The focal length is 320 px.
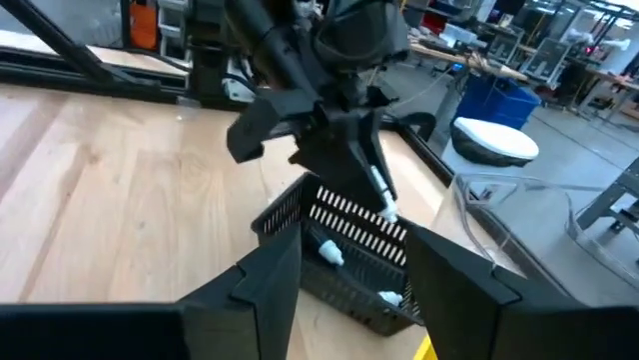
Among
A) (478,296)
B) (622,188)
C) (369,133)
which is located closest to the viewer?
(478,296)

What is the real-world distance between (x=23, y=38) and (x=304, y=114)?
1.849 ft

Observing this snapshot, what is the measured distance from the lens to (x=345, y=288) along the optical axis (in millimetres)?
249

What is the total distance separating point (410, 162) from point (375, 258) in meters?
0.261

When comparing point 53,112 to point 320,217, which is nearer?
point 320,217

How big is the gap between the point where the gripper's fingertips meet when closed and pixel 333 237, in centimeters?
24.1

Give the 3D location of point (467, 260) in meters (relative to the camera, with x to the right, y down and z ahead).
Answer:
(0.035, 0.019, 0.077)

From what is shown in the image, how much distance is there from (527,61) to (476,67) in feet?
7.887

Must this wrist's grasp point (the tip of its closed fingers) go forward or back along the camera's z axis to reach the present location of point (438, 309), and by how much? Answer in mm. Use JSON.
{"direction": "back", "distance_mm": 27}

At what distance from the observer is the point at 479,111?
9.217ft

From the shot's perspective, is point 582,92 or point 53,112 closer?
point 53,112

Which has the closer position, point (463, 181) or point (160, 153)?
point (463, 181)

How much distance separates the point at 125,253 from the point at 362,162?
20.8 centimetres

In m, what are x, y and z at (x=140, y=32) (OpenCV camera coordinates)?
(-1.182, -0.977, 2.099)

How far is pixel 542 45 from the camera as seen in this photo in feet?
13.136

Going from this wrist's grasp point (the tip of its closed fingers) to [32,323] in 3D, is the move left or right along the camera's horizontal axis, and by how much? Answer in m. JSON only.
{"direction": "left", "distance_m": 0.042}

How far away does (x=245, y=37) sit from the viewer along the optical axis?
24.6cm

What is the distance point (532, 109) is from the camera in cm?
274.8

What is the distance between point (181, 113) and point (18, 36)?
0.940 feet

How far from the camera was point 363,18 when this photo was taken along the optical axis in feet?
0.689

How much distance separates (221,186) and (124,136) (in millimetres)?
139

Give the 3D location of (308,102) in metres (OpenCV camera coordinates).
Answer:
(-0.008, -0.049, 0.201)

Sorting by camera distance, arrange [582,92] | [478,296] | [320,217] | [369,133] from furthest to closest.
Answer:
[582,92] → [320,217] → [369,133] → [478,296]

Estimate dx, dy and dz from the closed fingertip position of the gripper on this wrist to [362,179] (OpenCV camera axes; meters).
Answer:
(0.020, -0.020, 0.128)

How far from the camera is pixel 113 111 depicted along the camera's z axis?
0.422m

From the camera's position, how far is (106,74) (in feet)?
1.433

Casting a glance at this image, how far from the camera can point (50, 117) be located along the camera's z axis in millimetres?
376
